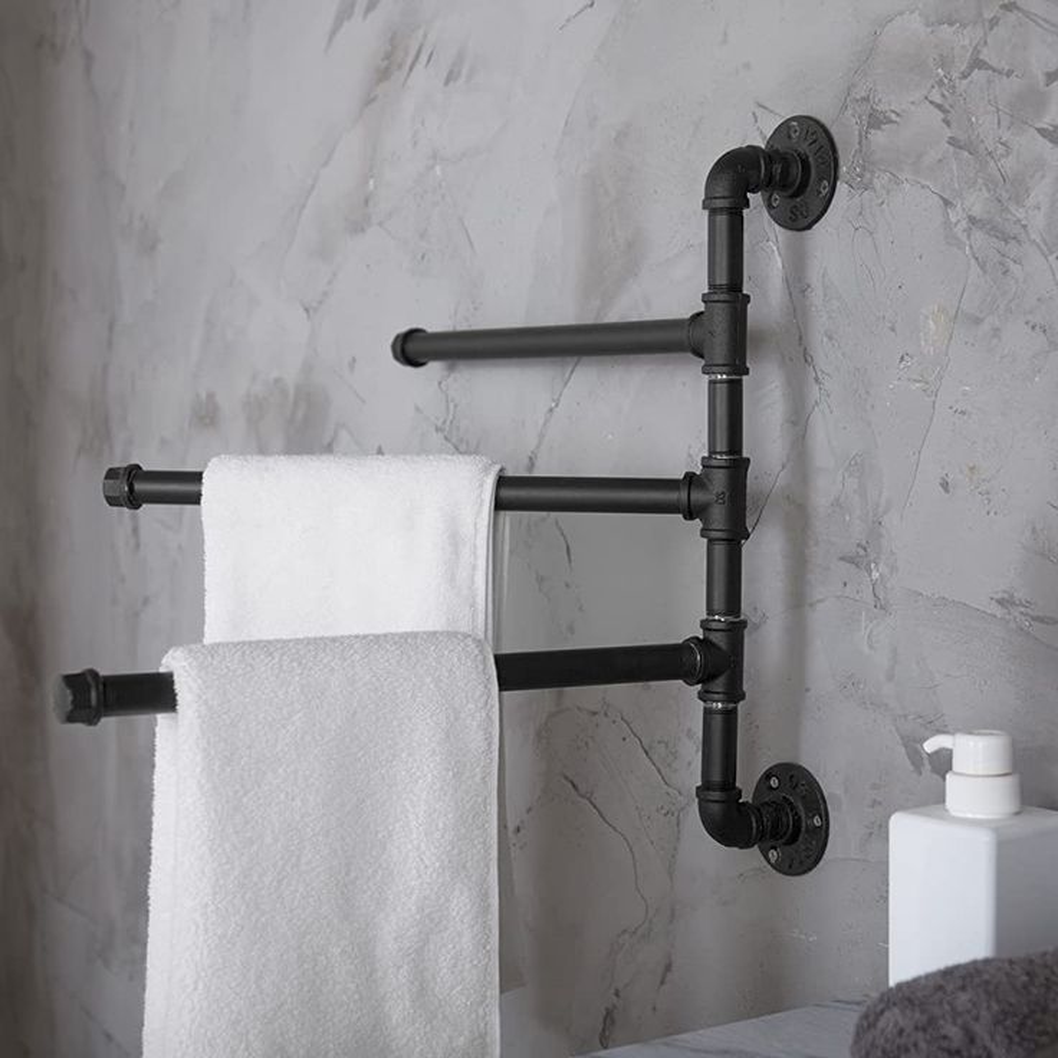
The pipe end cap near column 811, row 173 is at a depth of 157.6 cm.
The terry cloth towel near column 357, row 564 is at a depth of 165.0 cm.
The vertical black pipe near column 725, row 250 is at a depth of 152.2 cm.
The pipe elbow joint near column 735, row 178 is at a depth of 152.2 cm.
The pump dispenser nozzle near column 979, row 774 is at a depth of 134.1 cm.
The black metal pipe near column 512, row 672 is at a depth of 148.0 cm.
